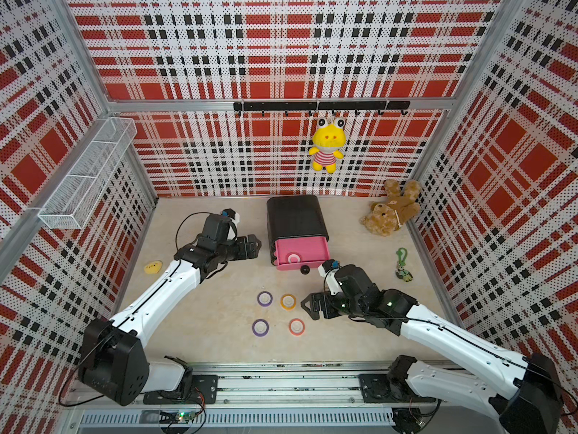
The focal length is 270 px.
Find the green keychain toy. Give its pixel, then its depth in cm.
(402, 252), 105.0 cm
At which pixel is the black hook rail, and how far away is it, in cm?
(239, 107), 90.3 cm
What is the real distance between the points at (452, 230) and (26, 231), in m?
1.261
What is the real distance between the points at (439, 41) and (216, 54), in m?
0.667
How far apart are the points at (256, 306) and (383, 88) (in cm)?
85.4
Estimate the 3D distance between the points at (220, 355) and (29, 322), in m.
0.492
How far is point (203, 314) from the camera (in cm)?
89.8
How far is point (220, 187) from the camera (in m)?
1.265
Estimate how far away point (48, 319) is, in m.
0.684
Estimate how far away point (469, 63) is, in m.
0.836
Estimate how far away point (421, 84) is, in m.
0.888
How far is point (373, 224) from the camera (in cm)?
106.5
